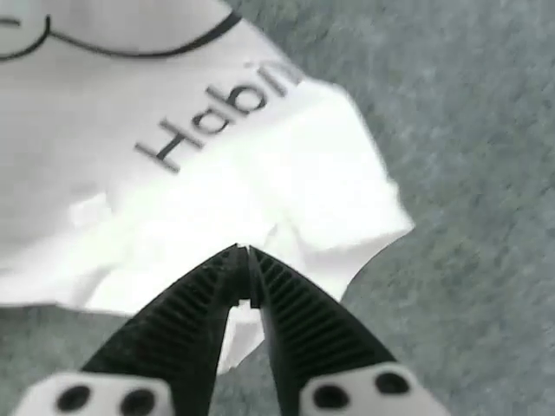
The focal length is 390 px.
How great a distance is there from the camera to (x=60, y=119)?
5.97 inches

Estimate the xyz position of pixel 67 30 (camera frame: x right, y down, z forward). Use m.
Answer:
(-0.075, -0.062, 0.144)

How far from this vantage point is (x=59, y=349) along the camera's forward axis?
6.87 inches

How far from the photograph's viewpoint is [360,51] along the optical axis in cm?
15.8

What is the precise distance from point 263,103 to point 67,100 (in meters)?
0.074

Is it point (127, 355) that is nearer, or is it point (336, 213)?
point (127, 355)

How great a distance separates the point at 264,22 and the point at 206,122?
1.74 inches

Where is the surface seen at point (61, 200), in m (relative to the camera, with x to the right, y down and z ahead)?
(-0.085, 0.000, 0.159)

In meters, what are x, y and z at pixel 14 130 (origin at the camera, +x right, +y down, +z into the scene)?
(-0.098, -0.027, 0.150)

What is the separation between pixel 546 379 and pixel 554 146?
125 mm

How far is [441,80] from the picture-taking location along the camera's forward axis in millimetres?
165

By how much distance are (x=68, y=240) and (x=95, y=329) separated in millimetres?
42

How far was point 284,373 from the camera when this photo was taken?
87 mm

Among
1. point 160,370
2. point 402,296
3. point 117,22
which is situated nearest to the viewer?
point 160,370

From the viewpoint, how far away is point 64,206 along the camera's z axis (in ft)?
0.525

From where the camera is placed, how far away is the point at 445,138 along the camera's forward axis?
172 millimetres

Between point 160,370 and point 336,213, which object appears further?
point 336,213

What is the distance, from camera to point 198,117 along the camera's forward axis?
15.6 centimetres

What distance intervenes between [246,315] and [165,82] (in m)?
0.106

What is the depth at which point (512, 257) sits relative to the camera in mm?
189

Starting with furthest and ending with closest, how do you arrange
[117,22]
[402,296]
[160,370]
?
[402,296] → [117,22] → [160,370]

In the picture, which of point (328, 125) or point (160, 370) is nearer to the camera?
point (160, 370)

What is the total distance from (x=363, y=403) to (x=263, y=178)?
106 millimetres
